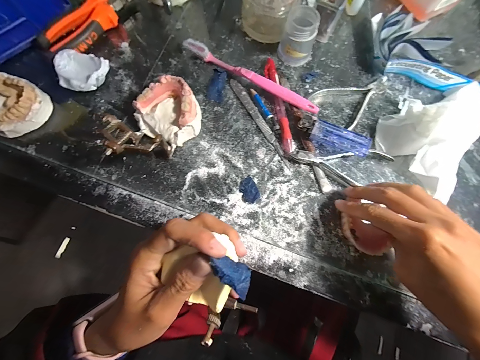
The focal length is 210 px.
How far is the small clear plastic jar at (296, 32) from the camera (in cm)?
27.3
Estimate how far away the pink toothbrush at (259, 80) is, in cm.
27.5
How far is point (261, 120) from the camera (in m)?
0.266
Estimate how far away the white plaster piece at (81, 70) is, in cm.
27.5
